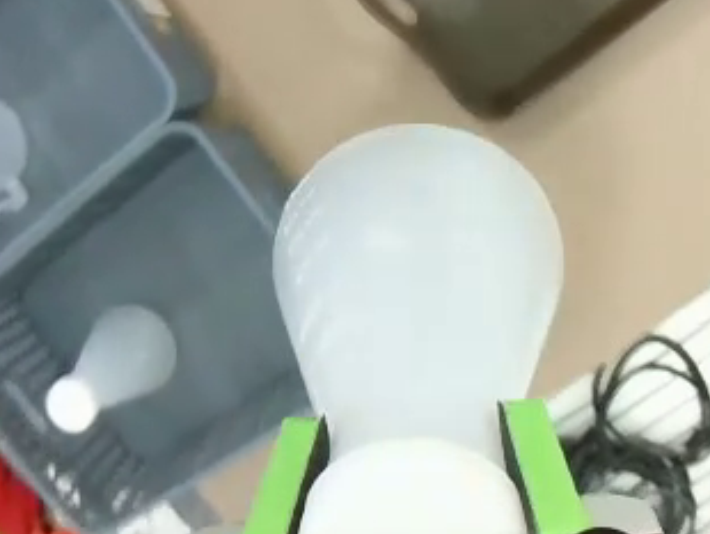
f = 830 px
Is distance camera to the conical flask @ (x=417, y=287) smaller than 2.9 inches? True or false?
Answer:
False.
Is distance camera to the surface at (x=257, y=182) smaller than 40 inches? True or false?
Answer:
True.
Is distance camera to the surface at (x=626, y=26) smaller than 10 inches? True or false?
Answer:
False.
Is distance camera to the surface at (x=663, y=37) smaller than 10 inches? True or false?
Answer:
False.
Is distance camera to the surface at (x=626, y=83) smaller than 20 inches? True or false?
Answer:
False.
Is distance camera to the surface at (x=470, y=379) smaller than 10 inches? True or false?
Answer:
True.
How far off is the surface at (x=298, y=397) from whoever took this picture (inches)?
Answer:
25.1 inches.
what is distance between the conical flask @ (x=417, y=287) and the surface at (x=626, y=317)
In inches, please.
Answer:
21.4 inches.
